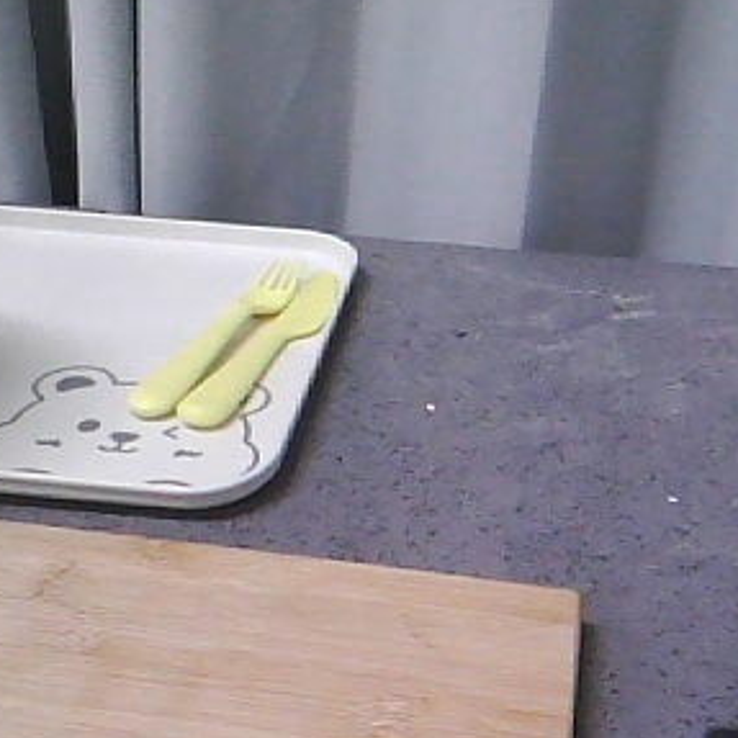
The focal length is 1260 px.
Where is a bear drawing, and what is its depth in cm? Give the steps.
Location: (119, 423)
Opposite edges: (15, 414), (250, 439)
Size in the image = √((250 - 15)² + (439 - 414)²) = 236 px
True size ≈ 10.1 cm
Distance = focal length × true size / size in the image = 1260 × 10.1 / 236 = 53.9 cm
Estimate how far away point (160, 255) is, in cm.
67.8
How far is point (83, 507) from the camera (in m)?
0.48
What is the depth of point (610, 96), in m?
0.70
